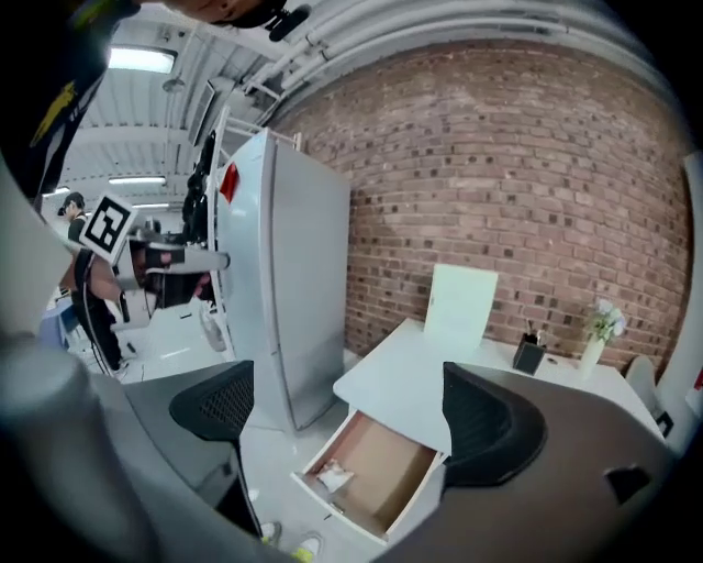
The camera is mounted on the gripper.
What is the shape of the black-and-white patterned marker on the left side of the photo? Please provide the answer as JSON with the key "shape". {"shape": "square"}
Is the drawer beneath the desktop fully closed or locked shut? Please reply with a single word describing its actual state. Open
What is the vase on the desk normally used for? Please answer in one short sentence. It is normally used to hold and display flowers.
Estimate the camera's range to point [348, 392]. About 0.390 m from the camera.
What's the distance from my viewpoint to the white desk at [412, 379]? 0.435 m from the camera.
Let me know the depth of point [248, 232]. 0.508 m from the camera.
